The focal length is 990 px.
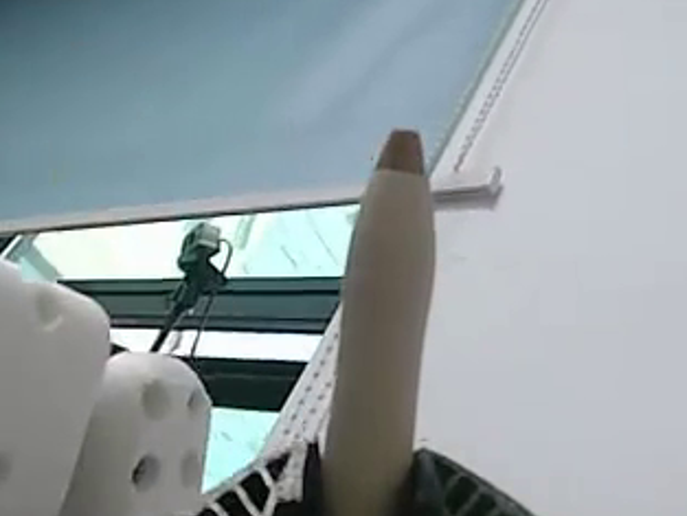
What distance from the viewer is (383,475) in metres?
0.123

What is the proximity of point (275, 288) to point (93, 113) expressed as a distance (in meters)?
0.491

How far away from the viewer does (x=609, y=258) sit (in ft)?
2.475

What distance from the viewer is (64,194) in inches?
54.49

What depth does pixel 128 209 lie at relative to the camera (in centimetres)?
125.6

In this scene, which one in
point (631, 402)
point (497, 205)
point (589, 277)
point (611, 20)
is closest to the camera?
point (631, 402)

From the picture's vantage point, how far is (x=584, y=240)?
2.571 feet

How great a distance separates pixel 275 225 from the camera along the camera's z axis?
1137 mm

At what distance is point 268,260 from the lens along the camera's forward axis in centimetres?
122.8

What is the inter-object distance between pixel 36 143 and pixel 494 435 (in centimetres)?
109.7

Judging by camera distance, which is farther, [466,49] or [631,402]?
[466,49]

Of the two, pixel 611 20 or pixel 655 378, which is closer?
pixel 655 378

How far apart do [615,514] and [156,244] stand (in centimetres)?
82.5

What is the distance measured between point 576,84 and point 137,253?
645mm

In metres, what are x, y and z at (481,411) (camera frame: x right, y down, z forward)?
(0.099, 0.110, 0.703)

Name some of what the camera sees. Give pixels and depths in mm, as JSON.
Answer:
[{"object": "tan pencil", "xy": [376, 310], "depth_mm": 123}]

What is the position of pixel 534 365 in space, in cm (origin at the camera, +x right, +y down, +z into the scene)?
(13.9, 7.8, 70.9)

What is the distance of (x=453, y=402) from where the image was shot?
72.4cm
